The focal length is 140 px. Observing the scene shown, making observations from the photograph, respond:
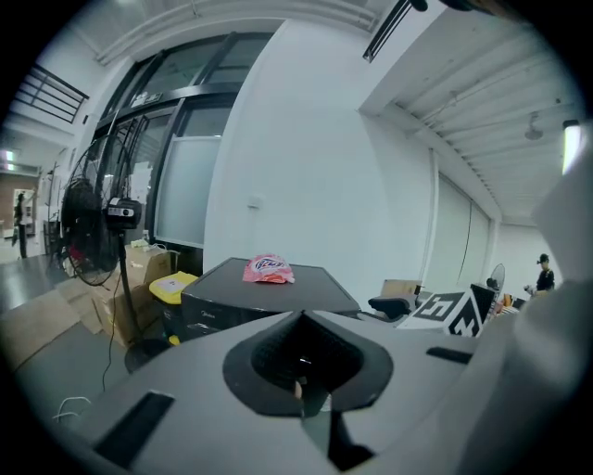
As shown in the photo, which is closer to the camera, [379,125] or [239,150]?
[239,150]

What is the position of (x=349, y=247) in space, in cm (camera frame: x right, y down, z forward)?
(44.8, 6.6, 117.9)

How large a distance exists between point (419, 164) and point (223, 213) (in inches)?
82.47

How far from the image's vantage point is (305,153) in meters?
1.046

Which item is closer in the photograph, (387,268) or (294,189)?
(294,189)

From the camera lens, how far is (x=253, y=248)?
1.090 metres

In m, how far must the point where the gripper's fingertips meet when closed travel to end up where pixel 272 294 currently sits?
0.390

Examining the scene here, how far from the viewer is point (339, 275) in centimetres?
119.8

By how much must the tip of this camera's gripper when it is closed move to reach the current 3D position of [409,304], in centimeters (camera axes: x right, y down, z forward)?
(18.4, 6.0, 8.3)

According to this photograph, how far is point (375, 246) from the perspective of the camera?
1.210 m

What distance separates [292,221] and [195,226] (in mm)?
1066

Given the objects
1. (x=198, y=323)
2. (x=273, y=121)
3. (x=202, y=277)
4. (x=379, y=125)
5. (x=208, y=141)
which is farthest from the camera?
(x=208, y=141)

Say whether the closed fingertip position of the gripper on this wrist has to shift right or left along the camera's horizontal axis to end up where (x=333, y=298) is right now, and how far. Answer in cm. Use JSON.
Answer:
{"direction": "right", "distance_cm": 12.0}

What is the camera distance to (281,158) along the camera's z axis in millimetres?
1031

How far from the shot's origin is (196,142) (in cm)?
120.3

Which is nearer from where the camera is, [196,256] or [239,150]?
[239,150]

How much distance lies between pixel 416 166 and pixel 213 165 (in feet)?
7.305

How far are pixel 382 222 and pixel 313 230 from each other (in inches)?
26.41

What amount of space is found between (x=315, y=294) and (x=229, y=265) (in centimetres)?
45.7

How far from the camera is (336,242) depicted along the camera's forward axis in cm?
116.0

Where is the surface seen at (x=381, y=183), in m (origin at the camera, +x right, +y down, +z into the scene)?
(0.778, -0.532, 1.151)

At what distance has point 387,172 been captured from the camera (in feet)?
3.766

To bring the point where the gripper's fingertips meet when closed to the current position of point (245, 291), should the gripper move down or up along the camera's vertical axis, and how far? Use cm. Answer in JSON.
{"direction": "down", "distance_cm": 12.4}

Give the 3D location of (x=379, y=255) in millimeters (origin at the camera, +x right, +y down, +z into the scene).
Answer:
(775, 152, 1227)

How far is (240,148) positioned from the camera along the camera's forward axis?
0.984 m

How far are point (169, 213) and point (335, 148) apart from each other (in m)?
1.884

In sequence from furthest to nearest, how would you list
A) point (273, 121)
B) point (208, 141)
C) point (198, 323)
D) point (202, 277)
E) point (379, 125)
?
point (208, 141) → point (379, 125) → point (273, 121) → point (202, 277) → point (198, 323)
